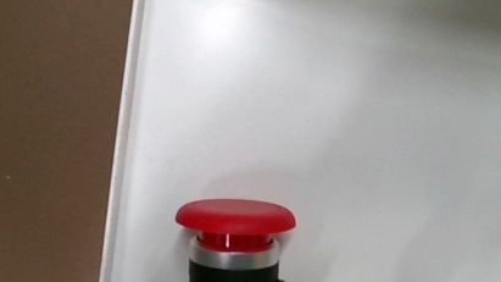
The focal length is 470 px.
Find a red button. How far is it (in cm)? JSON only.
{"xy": [228, 224], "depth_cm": 14.0}
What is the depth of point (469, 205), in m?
0.173
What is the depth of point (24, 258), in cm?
32.4
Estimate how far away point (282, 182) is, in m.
0.170
